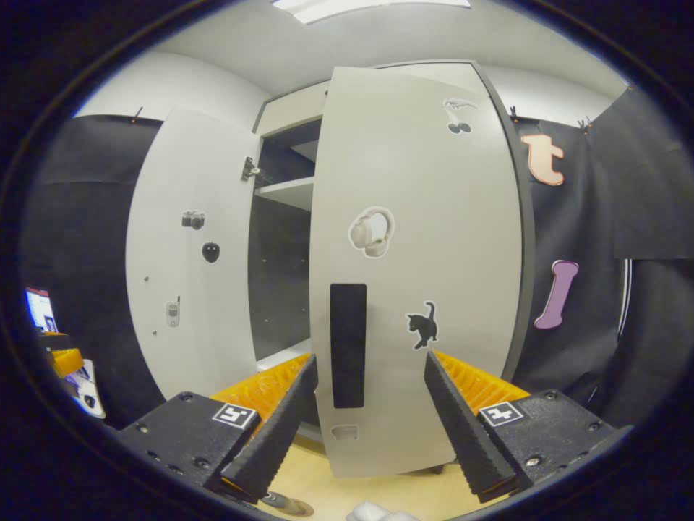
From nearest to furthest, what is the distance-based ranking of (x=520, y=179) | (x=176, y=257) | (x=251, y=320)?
(x=520, y=179) → (x=176, y=257) → (x=251, y=320)

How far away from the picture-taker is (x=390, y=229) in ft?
0.770

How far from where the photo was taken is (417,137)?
23.1cm

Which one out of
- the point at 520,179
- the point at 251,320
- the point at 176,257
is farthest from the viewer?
the point at 251,320

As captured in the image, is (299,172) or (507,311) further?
(299,172)

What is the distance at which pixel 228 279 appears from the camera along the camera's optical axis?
0.415 meters

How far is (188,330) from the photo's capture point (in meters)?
0.323

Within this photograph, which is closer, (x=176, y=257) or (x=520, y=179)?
(x=520, y=179)

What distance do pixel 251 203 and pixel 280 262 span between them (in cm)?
17.9

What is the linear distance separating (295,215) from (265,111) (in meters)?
0.342

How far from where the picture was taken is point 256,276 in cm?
48.7

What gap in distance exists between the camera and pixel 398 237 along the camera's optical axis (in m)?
0.234

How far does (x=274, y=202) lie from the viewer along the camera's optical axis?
0.524 metres

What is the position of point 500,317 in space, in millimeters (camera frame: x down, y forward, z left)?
(77, 226, -183)

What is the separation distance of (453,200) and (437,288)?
0.112 m

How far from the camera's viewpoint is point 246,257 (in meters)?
0.458

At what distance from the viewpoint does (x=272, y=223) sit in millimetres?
528

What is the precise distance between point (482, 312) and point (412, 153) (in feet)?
0.738

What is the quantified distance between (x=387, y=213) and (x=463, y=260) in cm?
10.1

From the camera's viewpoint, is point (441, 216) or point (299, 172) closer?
point (441, 216)

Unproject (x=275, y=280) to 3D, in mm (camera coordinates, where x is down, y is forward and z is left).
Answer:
(54, 543, 176)

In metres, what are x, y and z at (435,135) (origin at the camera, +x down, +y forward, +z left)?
(-0.174, 0.230, -0.104)

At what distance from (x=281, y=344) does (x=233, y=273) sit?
0.843 feet
